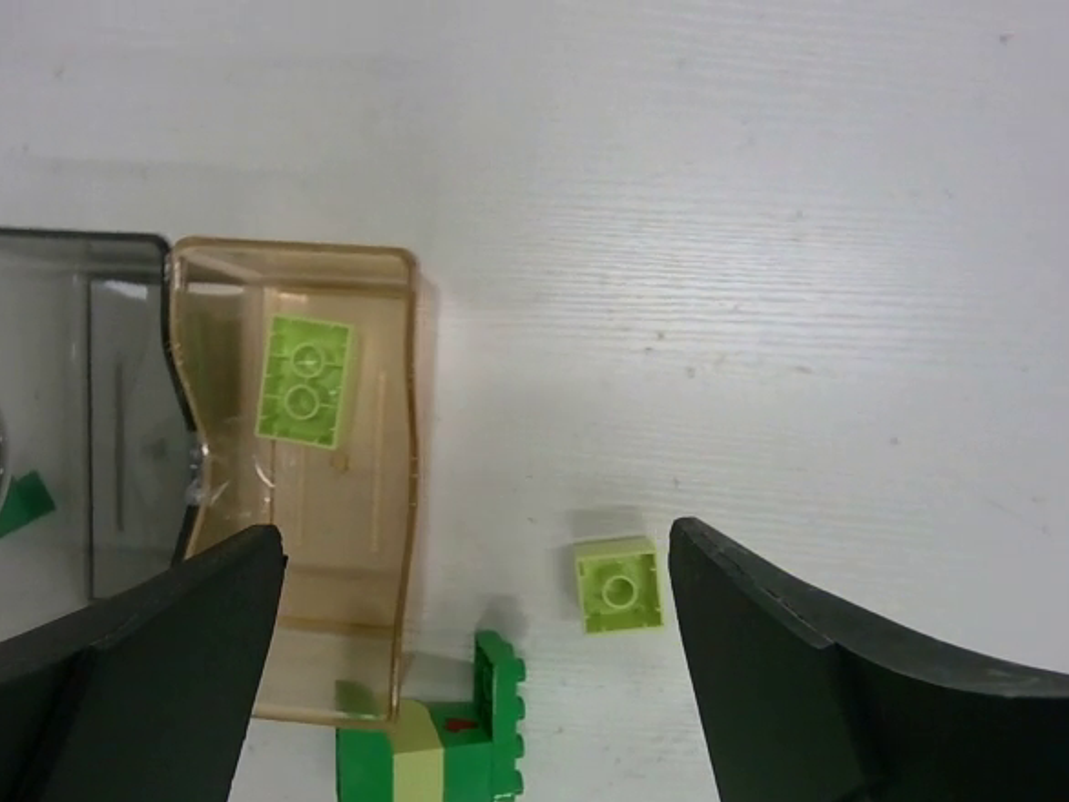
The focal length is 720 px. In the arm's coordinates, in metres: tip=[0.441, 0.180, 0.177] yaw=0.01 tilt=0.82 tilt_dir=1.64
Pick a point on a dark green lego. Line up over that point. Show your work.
Dark green lego: pixel (28, 502)
Spot straight below the gripper: (512, 470)
Error right in the image ≈ -0.206 m
Error up in the image ≈ -0.011 m
Image right, in the arm's axes = (cos(yaw), sin(yaw)) = (cos(0.01), sin(0.01)) = (1.000, 0.010)
Image up, in the arm's axes = (-sin(yaw), cos(yaw)) = (-0.010, 1.000)
Move = error right × image right + error up × image up = -0.206 × (1.000, 0.010) + (-0.011) × (-0.010, 1.000) = (-0.206, -0.013) m
Target = tip + move = (0.441, 0.180) + (-0.206, -0.013) = (0.235, 0.167) m
Length of the move = √((-0.206)² + (-0.013)²) = 0.206 m
Already lined up (within 0.02 m)? 0.206 ≥ 0.02, so no
